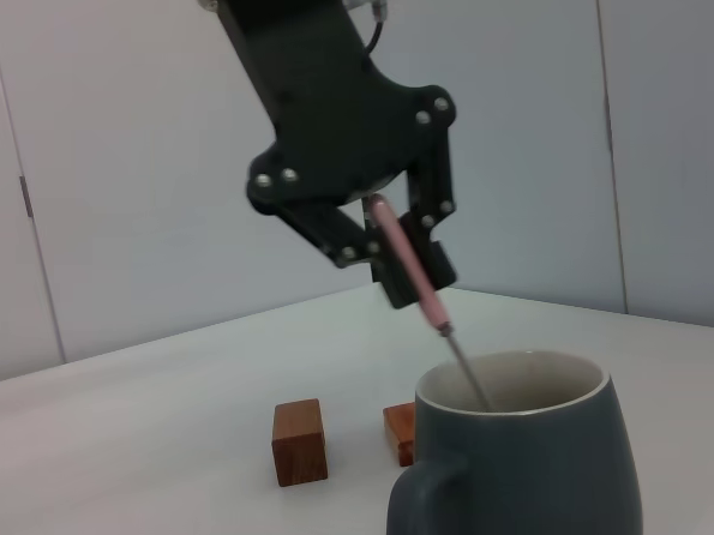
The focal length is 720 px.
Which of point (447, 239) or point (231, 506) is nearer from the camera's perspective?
point (231, 506)

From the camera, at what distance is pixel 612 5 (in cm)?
62.3

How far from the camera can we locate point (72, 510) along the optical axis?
0.444 meters

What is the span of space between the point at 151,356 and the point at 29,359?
14.3 centimetres

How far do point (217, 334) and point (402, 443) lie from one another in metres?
0.465

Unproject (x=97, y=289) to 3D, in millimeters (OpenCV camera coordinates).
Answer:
(-298, 26, 847)

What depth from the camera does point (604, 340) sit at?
2.043 feet

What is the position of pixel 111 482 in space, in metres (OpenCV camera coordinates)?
(-0.159, 0.139, 0.476)

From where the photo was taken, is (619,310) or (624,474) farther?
(619,310)

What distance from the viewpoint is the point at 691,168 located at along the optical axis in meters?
0.598

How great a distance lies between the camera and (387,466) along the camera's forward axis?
44.0 cm

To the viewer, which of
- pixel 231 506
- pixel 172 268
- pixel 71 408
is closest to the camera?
pixel 231 506

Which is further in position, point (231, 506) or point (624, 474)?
point (231, 506)

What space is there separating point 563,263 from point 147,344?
0.476 m

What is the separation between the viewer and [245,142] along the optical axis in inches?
35.93

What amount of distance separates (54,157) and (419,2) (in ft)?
1.451

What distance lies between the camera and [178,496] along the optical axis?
44.2 centimetres

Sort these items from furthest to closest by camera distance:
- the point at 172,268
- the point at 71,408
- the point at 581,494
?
the point at 172,268, the point at 71,408, the point at 581,494

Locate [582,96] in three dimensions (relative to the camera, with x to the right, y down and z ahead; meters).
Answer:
(0.208, -0.158, 0.671)

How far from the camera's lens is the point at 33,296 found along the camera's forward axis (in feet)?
2.675

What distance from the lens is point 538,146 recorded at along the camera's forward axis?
73.3 cm

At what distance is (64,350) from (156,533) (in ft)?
1.603

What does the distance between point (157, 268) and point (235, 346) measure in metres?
0.165
